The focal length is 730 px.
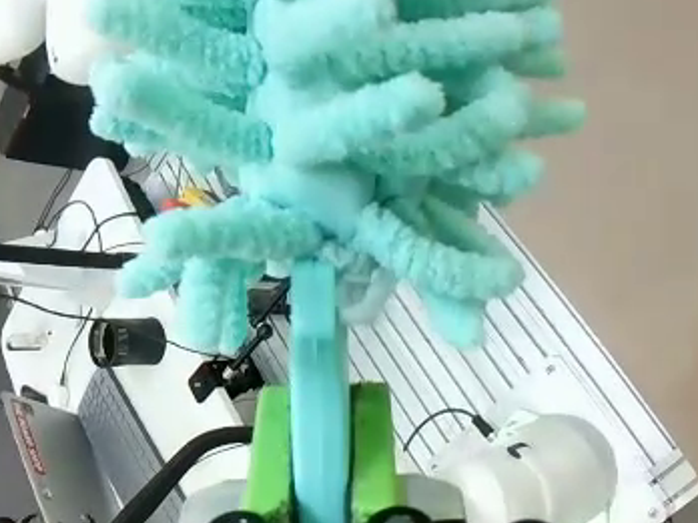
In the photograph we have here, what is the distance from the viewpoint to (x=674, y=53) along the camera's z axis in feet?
2.029

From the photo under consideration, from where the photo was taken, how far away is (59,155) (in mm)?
2571

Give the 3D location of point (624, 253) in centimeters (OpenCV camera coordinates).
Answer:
(25.9, -0.6, 64.8)

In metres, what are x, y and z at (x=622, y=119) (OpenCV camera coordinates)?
(0.264, -0.134, 0.652)

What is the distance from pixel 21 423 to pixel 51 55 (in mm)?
609

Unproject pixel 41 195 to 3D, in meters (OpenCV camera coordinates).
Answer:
(-1.511, -0.319, 3.328)

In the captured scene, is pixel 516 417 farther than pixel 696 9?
Yes

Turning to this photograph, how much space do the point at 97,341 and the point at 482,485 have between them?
71.6cm

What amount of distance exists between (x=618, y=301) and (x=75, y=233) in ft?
3.430

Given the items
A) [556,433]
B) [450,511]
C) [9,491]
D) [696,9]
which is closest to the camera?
[450,511]

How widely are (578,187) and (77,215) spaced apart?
3.270 feet

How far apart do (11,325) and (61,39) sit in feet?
2.798

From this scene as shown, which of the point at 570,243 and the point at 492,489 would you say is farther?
the point at 570,243

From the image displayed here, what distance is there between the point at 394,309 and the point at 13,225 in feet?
10.312

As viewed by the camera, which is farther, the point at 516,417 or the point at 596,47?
the point at 516,417

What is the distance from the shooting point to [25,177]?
3.459 meters

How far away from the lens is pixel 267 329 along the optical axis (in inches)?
43.34

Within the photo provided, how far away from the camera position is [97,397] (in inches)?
49.40

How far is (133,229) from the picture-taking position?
3.984 feet

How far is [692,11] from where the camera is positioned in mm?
605

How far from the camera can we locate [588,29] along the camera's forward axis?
67.7 centimetres

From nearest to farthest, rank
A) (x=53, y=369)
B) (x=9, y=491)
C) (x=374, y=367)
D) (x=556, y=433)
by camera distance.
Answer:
1. (x=556, y=433)
2. (x=374, y=367)
3. (x=53, y=369)
4. (x=9, y=491)

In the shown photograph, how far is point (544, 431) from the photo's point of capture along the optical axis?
29.52 inches
